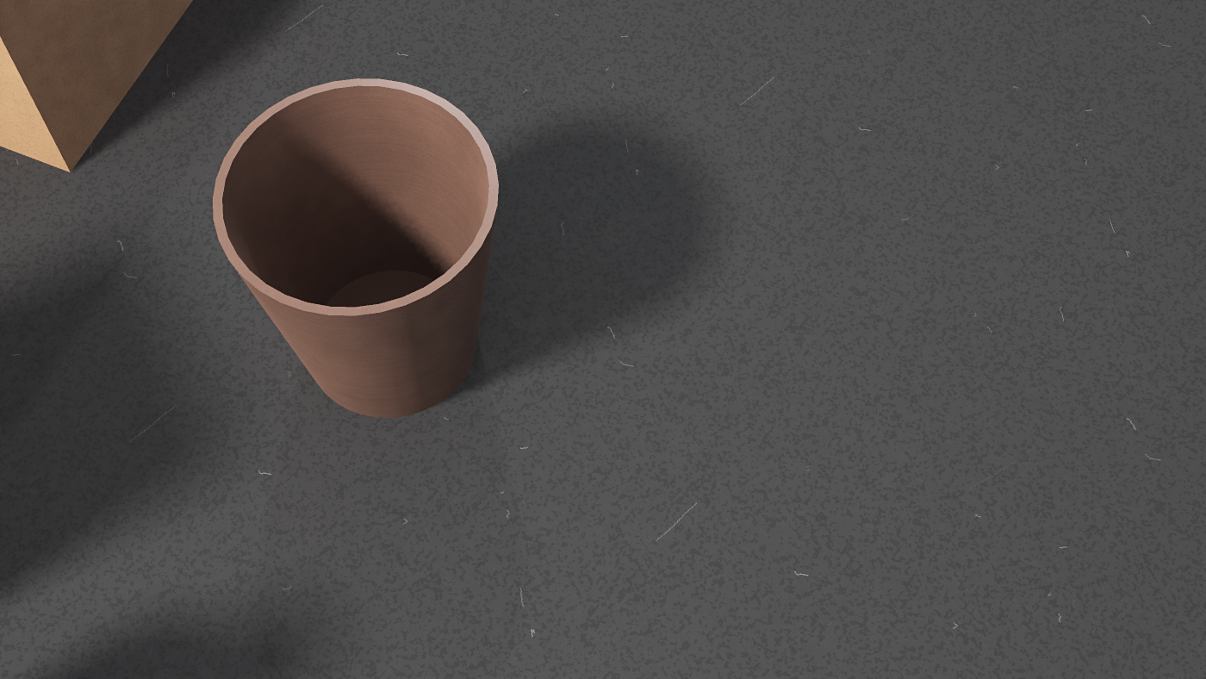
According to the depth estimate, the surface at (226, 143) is 61 centimeters from the camera.
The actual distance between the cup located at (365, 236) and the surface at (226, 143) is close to 9 centimeters.
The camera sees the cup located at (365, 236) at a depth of 56 centimeters.
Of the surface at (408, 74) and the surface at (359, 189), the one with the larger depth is the surface at (408, 74).
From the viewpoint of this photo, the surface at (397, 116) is 51 centimeters away.
